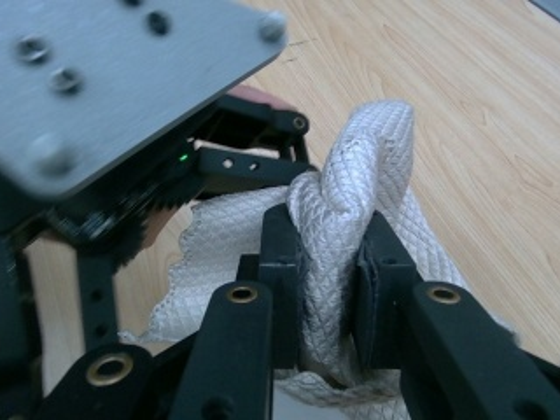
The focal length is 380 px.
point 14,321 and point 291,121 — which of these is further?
point 291,121

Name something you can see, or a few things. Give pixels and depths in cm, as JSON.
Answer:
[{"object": "quilted cloth", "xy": [354, 202], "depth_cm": 7.8}]

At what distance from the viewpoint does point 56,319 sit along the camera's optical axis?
0.235 meters

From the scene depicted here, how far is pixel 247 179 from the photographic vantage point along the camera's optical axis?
0.138 metres

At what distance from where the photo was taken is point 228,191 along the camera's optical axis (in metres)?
0.142

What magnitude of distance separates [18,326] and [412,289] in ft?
0.314

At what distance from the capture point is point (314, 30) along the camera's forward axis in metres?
0.389

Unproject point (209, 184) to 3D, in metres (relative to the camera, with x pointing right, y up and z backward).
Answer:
(-0.025, 0.009, -0.135)

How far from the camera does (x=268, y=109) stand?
0.149 m

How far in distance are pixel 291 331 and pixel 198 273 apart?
0.041 m

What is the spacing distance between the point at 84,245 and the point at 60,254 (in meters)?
0.173

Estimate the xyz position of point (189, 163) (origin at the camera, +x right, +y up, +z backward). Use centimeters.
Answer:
(-2.9, 1.5, -12.5)

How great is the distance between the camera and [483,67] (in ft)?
1.207

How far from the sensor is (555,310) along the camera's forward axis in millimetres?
244

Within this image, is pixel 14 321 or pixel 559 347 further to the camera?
pixel 559 347

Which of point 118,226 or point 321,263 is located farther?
point 118,226

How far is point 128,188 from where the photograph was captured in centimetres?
11.2

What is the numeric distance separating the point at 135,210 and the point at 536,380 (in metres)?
0.107
